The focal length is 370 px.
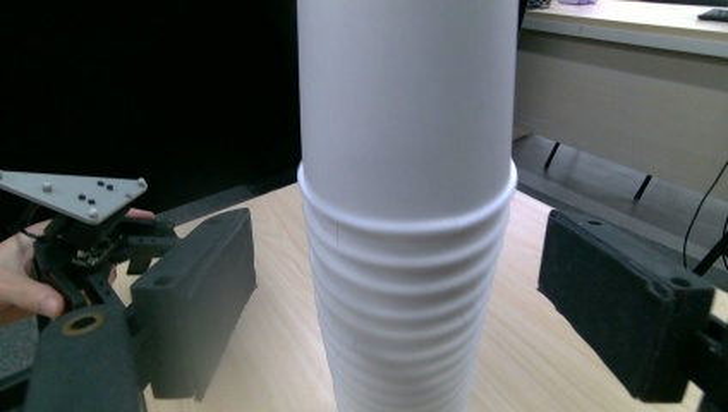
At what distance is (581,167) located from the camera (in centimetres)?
195.0

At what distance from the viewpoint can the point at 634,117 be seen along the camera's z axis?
1450 mm

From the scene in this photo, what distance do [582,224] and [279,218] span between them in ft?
1.593

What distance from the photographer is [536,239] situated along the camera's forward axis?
486 millimetres

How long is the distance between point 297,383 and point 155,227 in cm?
19.5

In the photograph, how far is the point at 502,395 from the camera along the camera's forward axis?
0.320 m

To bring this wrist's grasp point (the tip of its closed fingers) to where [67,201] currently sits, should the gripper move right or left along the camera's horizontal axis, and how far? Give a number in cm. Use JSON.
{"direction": "left", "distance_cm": 21.6}

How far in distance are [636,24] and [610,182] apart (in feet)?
2.489

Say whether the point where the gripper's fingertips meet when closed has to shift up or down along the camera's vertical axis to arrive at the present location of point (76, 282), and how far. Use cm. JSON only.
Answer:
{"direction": "down", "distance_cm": 5.2}

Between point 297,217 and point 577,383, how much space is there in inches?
15.12

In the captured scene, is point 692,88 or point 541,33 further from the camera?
point 541,33

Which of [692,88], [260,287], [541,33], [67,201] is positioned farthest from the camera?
[541,33]

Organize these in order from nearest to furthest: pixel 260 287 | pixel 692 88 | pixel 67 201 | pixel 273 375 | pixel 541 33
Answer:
pixel 67 201
pixel 273 375
pixel 260 287
pixel 692 88
pixel 541 33

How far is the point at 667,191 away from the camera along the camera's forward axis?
1751 mm

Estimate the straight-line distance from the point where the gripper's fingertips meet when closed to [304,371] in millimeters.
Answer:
281

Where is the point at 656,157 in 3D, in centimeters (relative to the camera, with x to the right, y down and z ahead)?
(113.9, -18.8, 143.7)

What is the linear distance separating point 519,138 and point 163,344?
2.400 meters

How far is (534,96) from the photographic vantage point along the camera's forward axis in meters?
1.757

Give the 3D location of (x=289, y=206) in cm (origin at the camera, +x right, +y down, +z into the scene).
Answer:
(-11.1, 0.2, 56.3)

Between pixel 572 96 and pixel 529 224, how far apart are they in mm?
1386

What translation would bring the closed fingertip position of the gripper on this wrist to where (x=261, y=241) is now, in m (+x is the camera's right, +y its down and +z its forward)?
(-0.145, 0.041, 0.388)

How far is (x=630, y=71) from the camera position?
55.42 inches

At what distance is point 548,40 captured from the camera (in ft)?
5.285

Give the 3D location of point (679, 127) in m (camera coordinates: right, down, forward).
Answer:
(1.148, -0.283, 1.346)

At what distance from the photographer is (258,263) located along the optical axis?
18.31 inches

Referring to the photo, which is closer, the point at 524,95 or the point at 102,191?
the point at 102,191

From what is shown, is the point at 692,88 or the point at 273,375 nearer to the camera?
the point at 273,375
